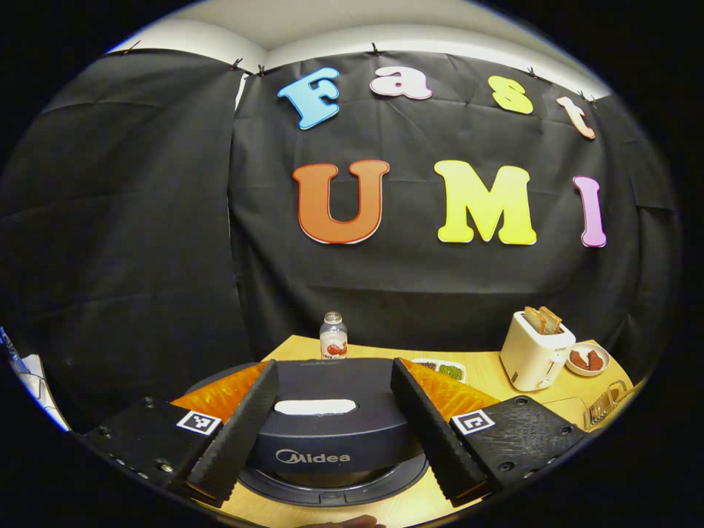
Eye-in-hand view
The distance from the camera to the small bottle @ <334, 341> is 488 millimeters.
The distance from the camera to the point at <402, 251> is 711 millimeters.
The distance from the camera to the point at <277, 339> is 833 millimeters.
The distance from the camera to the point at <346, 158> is 712 millimeters.
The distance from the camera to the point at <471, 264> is 673 millimeters.
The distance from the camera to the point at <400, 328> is 733 millimeters.
